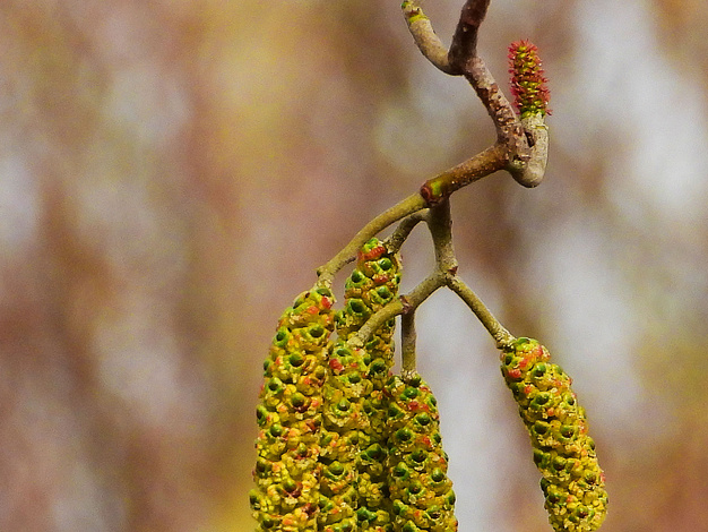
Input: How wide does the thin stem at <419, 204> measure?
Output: 2 mm
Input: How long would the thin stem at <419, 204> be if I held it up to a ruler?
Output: 24 mm
